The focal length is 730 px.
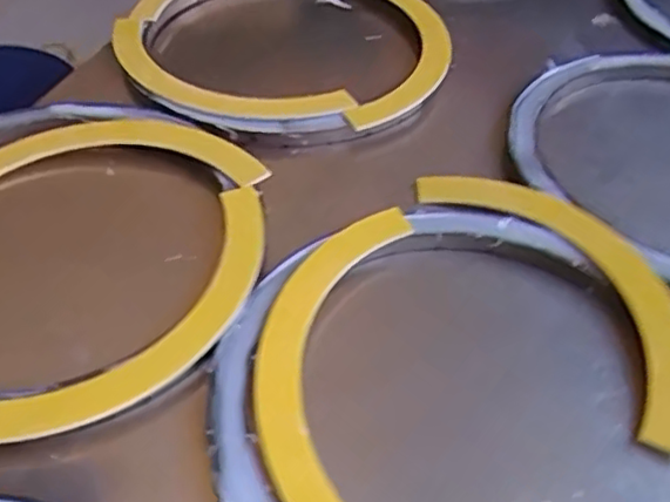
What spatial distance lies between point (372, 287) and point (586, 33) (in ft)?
1.523

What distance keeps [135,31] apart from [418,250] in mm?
401

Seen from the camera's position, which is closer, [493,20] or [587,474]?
[587,474]

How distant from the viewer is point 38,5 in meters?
2.387

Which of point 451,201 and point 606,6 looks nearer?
point 451,201

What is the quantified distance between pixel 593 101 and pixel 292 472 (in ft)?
1.596

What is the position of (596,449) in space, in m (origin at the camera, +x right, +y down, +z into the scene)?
(0.167, 0.127, 0.473)

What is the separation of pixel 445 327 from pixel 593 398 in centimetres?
11.1

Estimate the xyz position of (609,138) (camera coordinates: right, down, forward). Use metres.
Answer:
(0.258, -0.105, 0.697)

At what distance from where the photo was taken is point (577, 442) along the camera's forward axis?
1.565ft

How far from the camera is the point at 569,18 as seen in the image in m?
0.845

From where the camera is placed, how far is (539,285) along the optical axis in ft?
1.848

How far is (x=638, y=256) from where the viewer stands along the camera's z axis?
1.809 ft

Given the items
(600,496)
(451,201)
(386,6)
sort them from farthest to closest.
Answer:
(386,6), (451,201), (600,496)

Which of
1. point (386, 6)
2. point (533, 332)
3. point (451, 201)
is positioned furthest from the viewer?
point (386, 6)

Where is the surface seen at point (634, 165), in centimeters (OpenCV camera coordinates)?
(27.1, -7.7, 67.4)

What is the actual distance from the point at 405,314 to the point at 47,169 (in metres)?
0.336

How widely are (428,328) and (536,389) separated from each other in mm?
87

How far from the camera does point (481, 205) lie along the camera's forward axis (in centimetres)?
60.2

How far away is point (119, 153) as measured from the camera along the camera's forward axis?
0.637 m

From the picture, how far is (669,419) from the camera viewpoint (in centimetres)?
47.2

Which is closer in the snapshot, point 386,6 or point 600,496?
point 600,496

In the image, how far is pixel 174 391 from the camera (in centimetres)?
48.7
